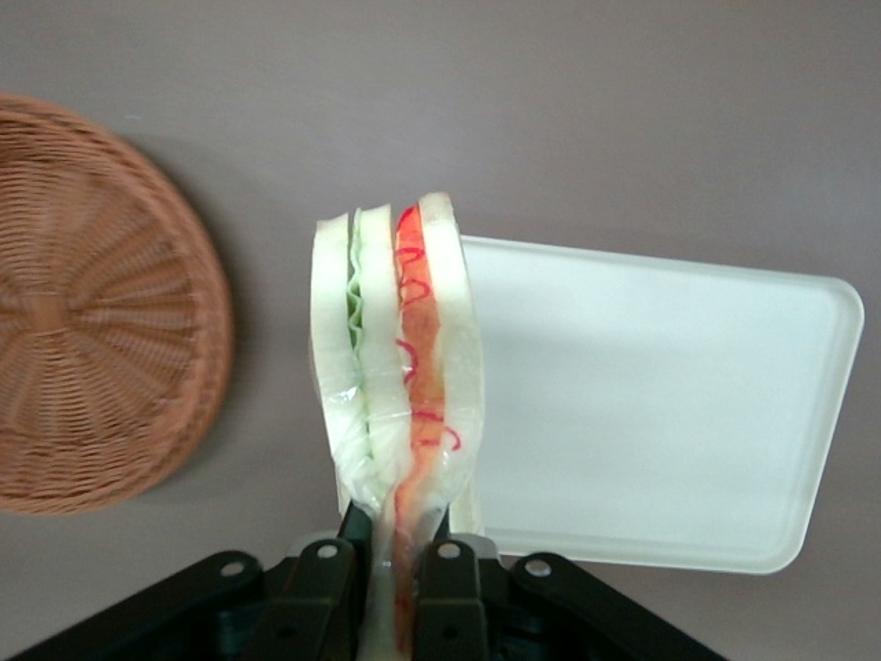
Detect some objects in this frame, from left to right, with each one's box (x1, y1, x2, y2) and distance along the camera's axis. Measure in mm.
1. brown wicker basket: [0, 95, 233, 514], 408 mm
2. white rectangular tray: [465, 237, 863, 573], 449 mm

